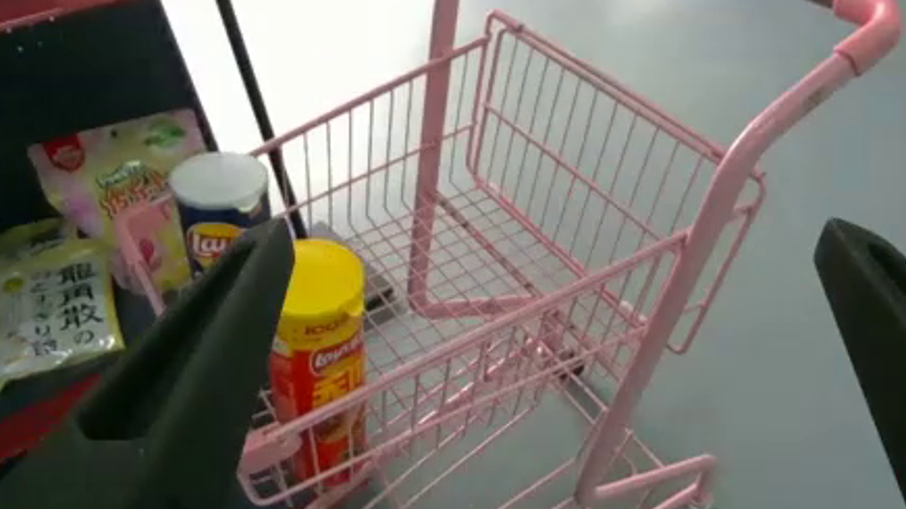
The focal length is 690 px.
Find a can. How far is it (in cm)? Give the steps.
Pixel: (217, 179)
Endpoints: (179, 219), (266, 198)
Span in pixels = √((266 - 179)² + (219 - 198)²) = 89 px
Actual span ≈ 6.3 cm
Depth = focal length · actual span / span in pixels = 690 · 6.3 / 89 = 48.8 cm
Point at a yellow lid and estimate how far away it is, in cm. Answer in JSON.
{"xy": [323, 287], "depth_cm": 40.9}
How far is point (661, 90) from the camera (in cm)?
208.2
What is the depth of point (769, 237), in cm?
160.0
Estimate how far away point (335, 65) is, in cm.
215.1
